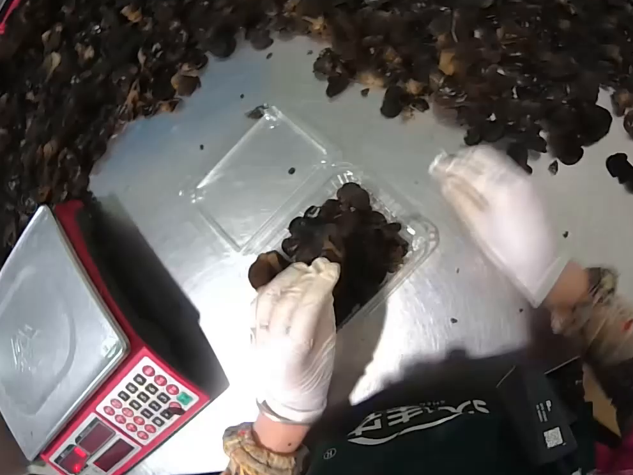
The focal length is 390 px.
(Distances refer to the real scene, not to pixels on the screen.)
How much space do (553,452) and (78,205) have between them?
1.924ft

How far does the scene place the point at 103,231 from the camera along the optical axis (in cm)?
49.9

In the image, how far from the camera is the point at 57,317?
0.377 metres

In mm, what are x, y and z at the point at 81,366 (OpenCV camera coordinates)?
(-261, 148, 363)

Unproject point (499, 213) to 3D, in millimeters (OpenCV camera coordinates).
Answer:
(146, -18, 288)

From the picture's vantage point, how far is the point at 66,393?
365 millimetres

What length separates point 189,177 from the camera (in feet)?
1.566

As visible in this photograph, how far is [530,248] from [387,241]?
0.146 m

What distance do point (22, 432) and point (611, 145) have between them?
2.817 ft

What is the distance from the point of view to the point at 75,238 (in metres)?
0.417

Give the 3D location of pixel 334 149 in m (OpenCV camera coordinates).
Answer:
(0.021, -0.100, 0.440)

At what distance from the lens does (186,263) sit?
464 millimetres

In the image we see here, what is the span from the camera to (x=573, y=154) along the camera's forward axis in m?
0.375

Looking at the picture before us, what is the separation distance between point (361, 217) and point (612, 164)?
0.320 metres

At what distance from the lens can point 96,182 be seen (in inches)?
20.28

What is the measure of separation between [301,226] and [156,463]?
394 millimetres

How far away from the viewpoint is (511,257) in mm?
293
